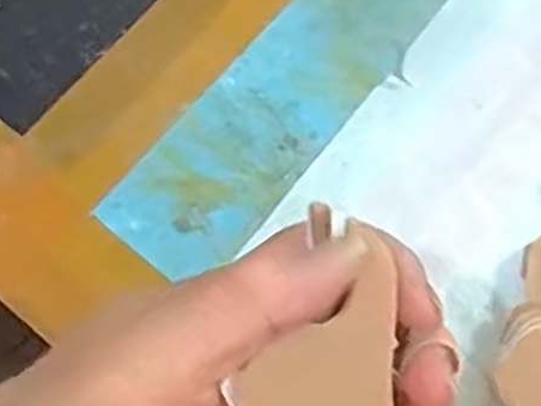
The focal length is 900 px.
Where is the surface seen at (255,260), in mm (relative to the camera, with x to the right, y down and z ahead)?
(-4, 15, 233)

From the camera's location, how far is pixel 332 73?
14.16 inches

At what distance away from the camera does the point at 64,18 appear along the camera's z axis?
0.373 m

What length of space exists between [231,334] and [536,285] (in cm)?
13.3

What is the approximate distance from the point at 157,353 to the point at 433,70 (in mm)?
183

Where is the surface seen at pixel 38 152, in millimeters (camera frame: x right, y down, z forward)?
(-90, -19, 355)

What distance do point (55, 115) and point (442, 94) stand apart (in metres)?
0.151

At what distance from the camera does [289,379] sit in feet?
0.801

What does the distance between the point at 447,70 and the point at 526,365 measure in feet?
0.408

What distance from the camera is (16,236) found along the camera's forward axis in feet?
1.114

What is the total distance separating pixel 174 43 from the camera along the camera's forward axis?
14.42 inches

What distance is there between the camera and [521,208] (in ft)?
1.107

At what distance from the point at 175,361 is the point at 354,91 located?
6.49 inches

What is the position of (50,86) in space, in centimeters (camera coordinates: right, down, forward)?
(-8.7, -4.6, 36.5)

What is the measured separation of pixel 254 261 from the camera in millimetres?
233

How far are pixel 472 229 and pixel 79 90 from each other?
0.162m

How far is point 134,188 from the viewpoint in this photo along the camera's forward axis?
348 mm

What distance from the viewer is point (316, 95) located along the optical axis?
35.7 cm
